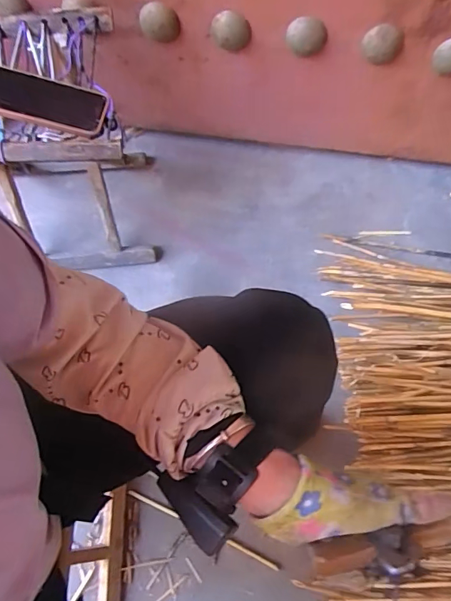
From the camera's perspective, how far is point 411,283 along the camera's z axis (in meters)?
0.856

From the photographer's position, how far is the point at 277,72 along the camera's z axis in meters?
0.821

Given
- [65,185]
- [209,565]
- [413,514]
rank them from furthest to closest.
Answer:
1. [65,185]
2. [209,565]
3. [413,514]

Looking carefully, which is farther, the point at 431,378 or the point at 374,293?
the point at 374,293

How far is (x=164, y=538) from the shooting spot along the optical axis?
70.8cm

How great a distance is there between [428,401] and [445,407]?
0.027 m

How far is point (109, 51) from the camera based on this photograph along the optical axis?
84.5 cm

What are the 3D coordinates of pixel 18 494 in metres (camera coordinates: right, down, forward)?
(-0.123, 0.116, 0.251)

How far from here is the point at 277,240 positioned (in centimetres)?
92.6

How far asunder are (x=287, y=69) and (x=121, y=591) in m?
0.925

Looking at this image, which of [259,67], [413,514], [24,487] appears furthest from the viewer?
[259,67]

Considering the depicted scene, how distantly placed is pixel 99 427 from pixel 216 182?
26.49 inches

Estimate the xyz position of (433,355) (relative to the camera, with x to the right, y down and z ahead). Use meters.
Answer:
(0.350, 0.098, 0.731)

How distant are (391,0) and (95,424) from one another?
2.343 feet

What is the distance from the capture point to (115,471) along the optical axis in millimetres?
446

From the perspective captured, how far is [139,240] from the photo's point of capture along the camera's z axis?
932 mm

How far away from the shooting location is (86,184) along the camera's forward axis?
3.176 ft

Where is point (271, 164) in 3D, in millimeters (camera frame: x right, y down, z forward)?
(101, -285, 1001)

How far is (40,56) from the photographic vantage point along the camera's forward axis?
71.1cm

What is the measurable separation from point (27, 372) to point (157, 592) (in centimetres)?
57.0

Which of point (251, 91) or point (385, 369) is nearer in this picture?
point (385, 369)

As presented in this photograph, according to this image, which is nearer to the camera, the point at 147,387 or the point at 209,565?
the point at 147,387

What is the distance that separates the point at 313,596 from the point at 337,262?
599mm
